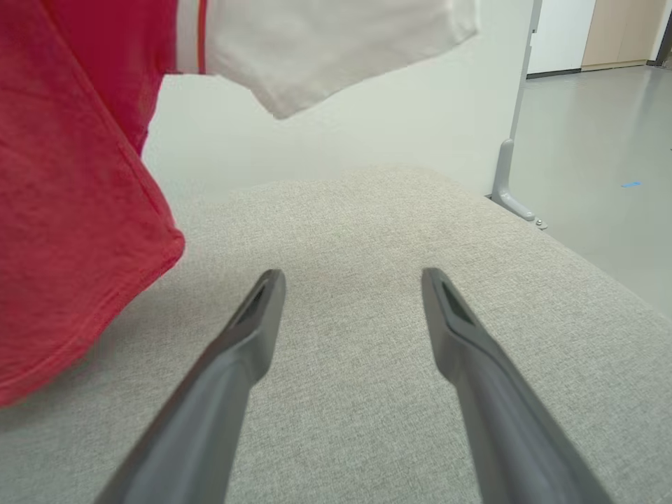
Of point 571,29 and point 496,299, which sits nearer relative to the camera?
point 496,299

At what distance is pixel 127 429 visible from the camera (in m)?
0.198

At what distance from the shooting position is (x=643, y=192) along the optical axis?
3.905 feet

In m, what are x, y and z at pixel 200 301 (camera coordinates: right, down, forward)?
(-0.109, 0.040, 0.280)

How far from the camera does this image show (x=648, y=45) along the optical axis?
282.2 cm

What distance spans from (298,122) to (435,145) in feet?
1.205

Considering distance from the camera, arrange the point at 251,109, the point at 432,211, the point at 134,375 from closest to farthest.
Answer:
the point at 134,375 → the point at 432,211 → the point at 251,109

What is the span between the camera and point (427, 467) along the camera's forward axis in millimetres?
179

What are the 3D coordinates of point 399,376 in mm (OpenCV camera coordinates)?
(40, 79, 219)

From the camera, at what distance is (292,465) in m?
0.183

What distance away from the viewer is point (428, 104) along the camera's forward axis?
829 millimetres

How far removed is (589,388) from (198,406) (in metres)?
0.238

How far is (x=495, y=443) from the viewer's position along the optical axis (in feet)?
0.204

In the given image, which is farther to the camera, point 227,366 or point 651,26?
point 651,26

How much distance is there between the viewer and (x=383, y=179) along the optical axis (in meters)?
0.480

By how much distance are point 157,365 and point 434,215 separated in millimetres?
297

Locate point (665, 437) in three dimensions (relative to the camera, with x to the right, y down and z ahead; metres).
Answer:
(0.186, 0.104, 0.183)

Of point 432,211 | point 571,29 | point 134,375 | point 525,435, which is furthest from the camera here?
point 571,29

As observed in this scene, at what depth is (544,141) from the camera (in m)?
1.572

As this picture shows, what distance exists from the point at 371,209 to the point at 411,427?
25.0cm

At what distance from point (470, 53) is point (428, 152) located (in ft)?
0.788

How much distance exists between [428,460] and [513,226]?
0.265 meters
